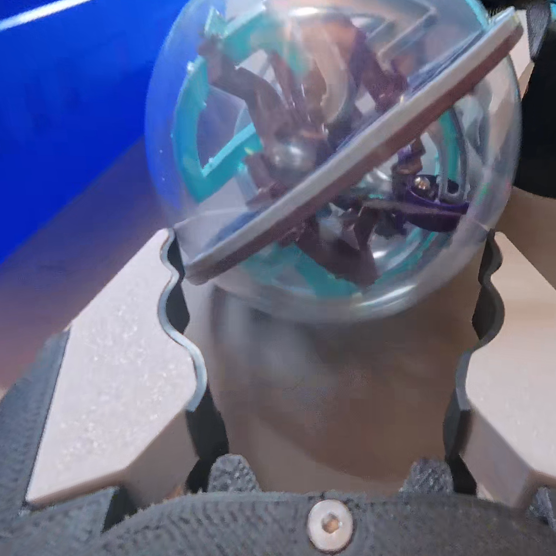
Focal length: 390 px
**Question:** Which is at less depth: the spot at 204,506 or the spot at 257,320?
**Answer:** spot at 204,506

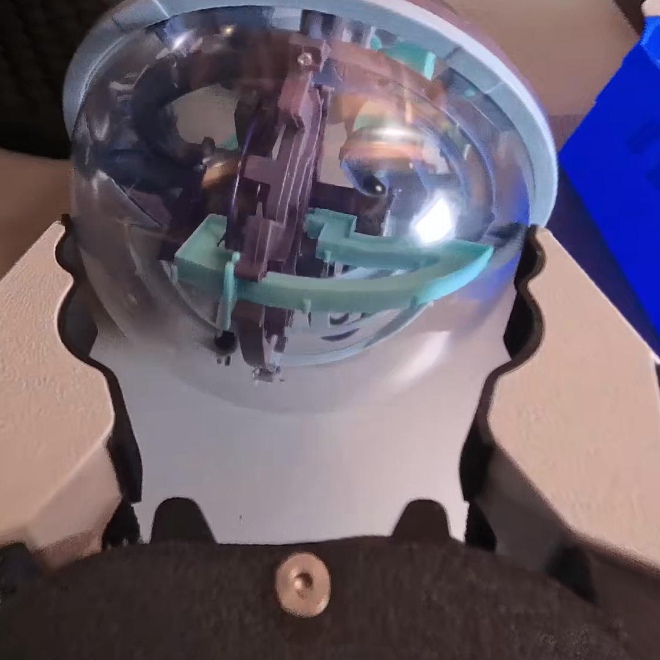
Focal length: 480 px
**Question:** Which is at less depth: the spot at 264,125 or the spot at 240,427?
**Answer:** spot at 264,125

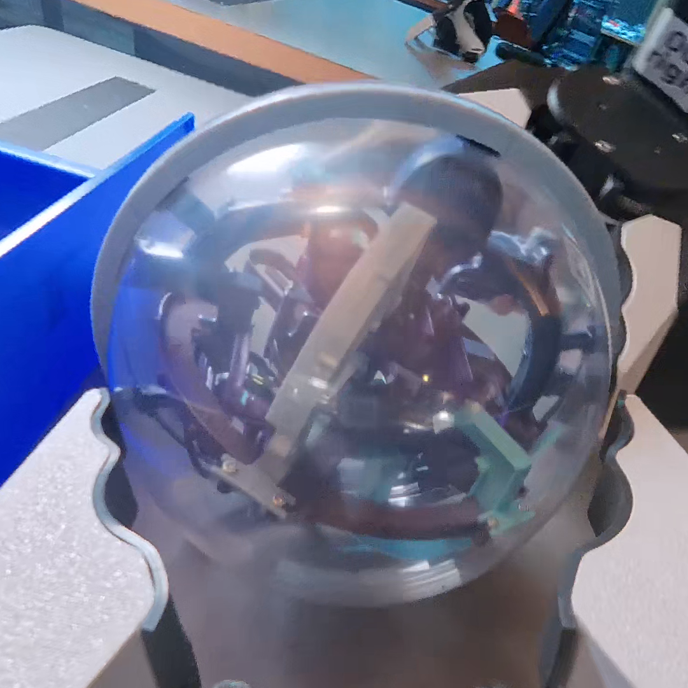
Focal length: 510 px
**Question:** Which is at less depth: the spot at 256,606 or the spot at 653,25?
**Answer:** spot at 256,606

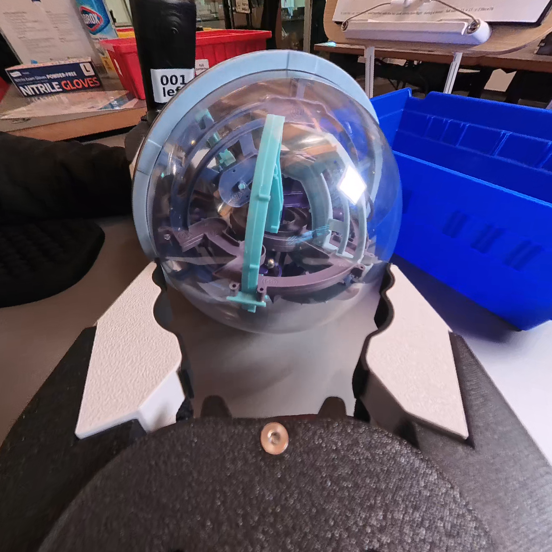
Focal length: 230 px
**Question:** Which is at less depth: the spot at 364,9 or the spot at 338,297?
**Answer:** spot at 338,297

